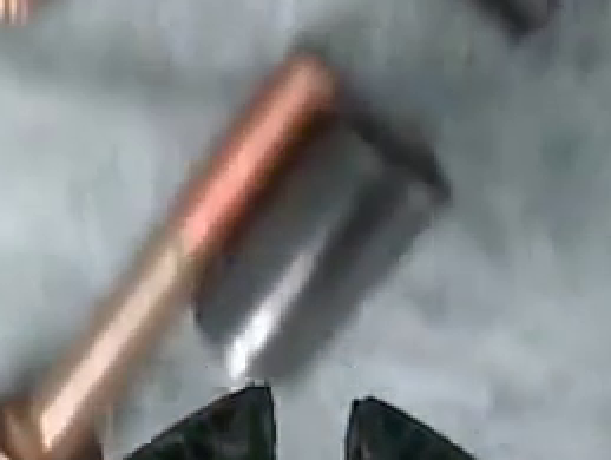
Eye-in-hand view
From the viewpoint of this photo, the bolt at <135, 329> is 0.149 m away.
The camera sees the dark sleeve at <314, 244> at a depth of 0.132 m.
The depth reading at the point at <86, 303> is 0.153 m.
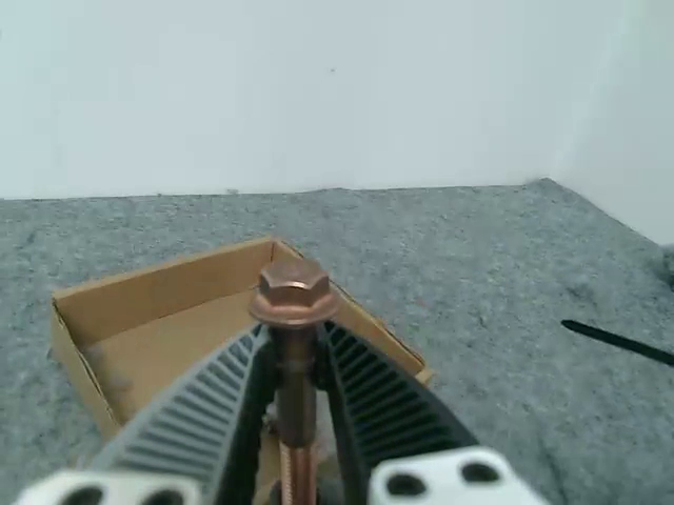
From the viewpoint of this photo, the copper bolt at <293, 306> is 0.104 m away.
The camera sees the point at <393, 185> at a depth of 0.576 m.
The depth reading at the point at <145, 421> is 0.086 m.
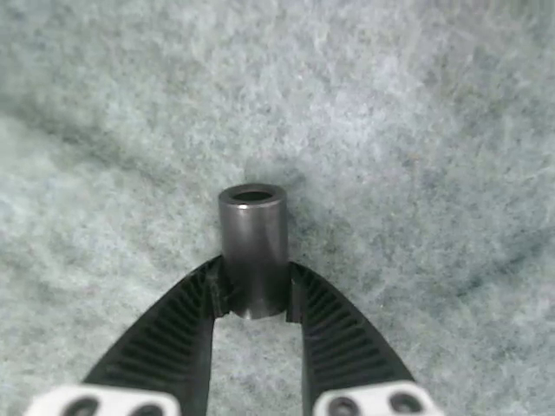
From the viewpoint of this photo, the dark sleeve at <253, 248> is 0.103 m away.
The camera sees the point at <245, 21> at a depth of 0.105 m.
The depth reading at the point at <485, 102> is 0.115 m.
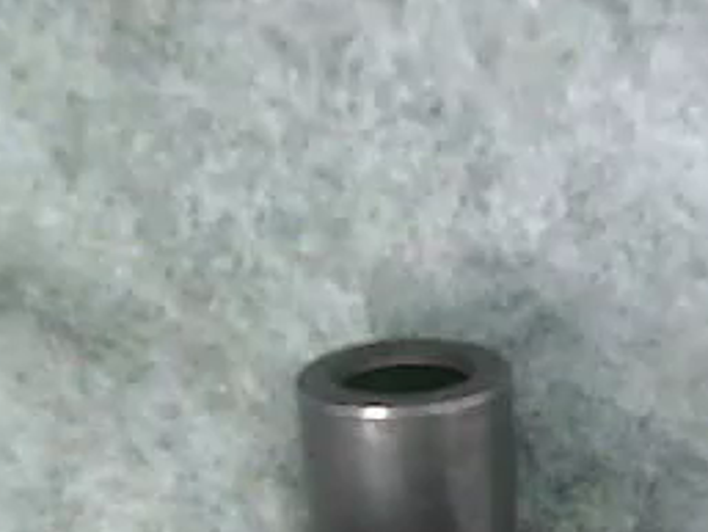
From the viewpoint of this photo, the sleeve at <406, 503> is 0.101 m away.
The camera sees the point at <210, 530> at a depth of 0.119 m.
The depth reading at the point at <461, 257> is 0.115 m.
